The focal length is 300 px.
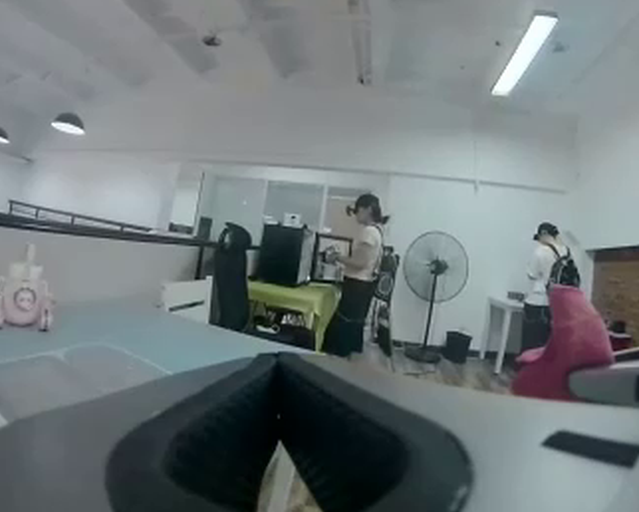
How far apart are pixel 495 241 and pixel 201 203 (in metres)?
4.338

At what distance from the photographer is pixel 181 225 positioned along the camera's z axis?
4.742m

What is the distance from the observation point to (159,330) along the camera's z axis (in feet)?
2.765

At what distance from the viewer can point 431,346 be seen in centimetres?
351.2

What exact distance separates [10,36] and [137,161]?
2.671m

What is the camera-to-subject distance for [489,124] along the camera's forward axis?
337.9 cm

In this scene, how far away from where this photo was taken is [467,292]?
3464 millimetres

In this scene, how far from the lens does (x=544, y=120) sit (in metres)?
3.261

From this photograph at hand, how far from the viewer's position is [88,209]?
4.027 meters

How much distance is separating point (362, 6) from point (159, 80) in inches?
135.69

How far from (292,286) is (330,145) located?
2.166 m

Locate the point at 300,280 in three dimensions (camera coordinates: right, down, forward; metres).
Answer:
(-0.148, 0.201, 2.411)

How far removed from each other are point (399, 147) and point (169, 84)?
11.925ft

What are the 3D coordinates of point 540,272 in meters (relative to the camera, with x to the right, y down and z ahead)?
(2.251, 0.242, 2.806)

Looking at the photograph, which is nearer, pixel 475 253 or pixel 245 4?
pixel 245 4

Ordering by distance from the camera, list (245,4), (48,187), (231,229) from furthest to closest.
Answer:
(48,187) → (245,4) → (231,229)

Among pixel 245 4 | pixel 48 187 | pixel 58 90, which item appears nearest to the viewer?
pixel 245 4

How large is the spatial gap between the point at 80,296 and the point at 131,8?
3.418 m

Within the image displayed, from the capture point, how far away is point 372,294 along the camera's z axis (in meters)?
2.267

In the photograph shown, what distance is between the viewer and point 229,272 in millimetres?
1629

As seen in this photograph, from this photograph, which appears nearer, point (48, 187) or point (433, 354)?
point (433, 354)

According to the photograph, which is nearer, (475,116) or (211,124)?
(475,116)

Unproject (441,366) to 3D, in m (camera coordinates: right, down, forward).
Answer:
(1.304, 1.190, 3.150)
